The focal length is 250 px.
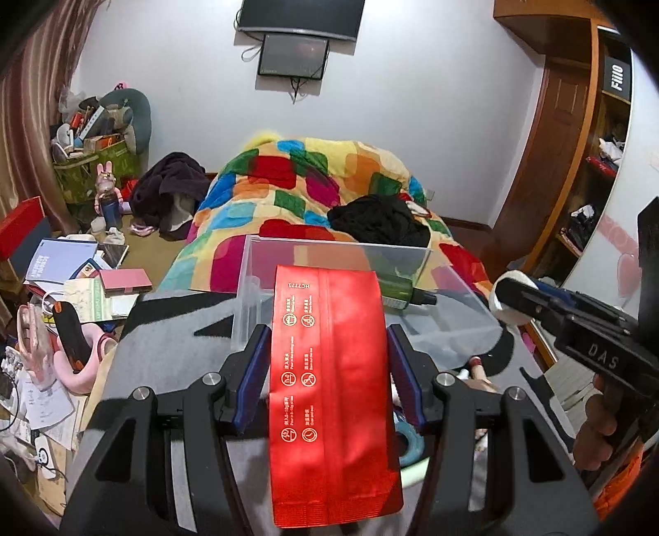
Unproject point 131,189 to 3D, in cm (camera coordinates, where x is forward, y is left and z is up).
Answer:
(84.8, 89.8, 34.7)

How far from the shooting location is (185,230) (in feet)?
2.566

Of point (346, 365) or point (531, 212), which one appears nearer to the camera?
point (346, 365)

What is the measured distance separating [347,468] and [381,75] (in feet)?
6.063

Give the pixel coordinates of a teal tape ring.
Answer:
(413, 445)

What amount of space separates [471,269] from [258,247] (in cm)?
64.7

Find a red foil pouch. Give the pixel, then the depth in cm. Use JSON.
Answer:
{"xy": [330, 396], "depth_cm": 9.3}

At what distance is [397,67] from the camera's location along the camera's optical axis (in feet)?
4.175

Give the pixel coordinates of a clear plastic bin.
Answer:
[330,256]

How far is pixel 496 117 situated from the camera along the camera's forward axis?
1527 mm

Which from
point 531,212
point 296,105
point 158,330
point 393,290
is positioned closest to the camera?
point 158,330

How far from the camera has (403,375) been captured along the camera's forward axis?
0.278ft

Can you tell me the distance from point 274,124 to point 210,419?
5.643 ft

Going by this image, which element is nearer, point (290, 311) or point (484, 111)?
point (290, 311)

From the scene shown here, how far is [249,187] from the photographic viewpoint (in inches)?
27.77

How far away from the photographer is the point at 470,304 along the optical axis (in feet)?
0.865

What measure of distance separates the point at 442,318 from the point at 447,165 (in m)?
1.940

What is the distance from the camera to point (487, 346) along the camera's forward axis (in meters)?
0.293

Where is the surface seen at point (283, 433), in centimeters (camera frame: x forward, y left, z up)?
(8.1, 1.8, -6.4)

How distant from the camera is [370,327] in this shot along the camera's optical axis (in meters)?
0.116
